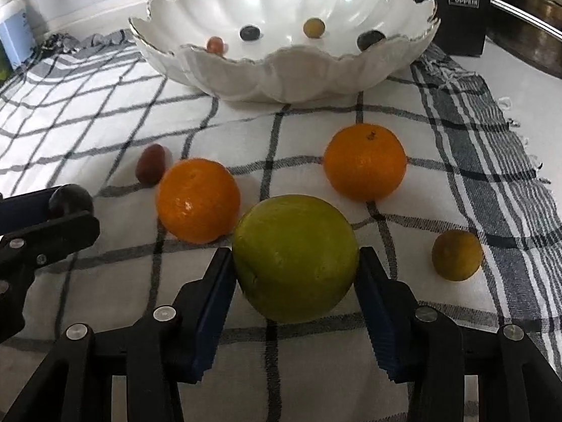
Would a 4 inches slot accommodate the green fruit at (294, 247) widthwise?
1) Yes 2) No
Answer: 1
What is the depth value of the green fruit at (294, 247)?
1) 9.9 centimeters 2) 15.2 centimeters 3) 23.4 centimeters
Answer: 1
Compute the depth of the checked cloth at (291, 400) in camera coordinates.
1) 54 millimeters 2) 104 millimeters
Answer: 2
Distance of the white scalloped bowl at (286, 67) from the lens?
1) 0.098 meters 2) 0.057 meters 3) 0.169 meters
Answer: 3
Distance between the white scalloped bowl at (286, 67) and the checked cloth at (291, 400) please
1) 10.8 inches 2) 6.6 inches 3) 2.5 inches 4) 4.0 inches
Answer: 2
